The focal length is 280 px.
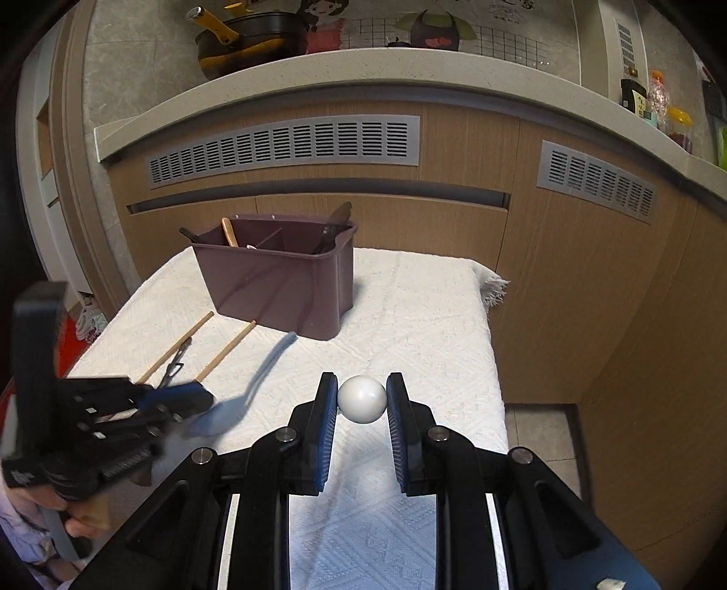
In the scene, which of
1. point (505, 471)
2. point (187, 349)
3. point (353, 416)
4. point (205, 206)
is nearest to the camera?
point (505, 471)

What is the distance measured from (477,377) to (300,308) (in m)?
0.19

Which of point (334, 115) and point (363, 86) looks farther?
point (334, 115)

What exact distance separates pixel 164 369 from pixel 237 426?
0.436 ft

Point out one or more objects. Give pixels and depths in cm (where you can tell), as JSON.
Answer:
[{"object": "yellow handle", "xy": [216, 27]}, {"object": "blue-grey spoon", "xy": [255, 386], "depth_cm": 25.2}, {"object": "maroon organizer", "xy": [282, 282], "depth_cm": 26.5}, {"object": "white textured cloth", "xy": [409, 327], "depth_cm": 31.6}, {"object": "utensil", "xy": [266, 367], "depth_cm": 27.1}, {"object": "pale countertop", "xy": [409, 68]}]

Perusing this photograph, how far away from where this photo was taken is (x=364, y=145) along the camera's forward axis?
1.235ft

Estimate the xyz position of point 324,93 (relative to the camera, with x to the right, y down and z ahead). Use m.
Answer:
(-0.057, -0.329, 0.333)

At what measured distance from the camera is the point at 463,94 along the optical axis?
0.973 feet

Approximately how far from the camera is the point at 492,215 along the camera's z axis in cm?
40.0

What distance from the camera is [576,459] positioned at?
57.0 centimetres

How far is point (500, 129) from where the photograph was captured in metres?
0.32

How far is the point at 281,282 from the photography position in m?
0.27

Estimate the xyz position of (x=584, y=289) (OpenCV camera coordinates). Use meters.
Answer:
(0.444, -0.037, 0.427)

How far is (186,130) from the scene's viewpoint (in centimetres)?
38.8

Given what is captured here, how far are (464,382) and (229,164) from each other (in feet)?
1.68

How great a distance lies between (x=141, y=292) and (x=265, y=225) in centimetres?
28.4

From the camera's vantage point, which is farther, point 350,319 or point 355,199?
point 355,199

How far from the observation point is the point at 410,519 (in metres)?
0.15
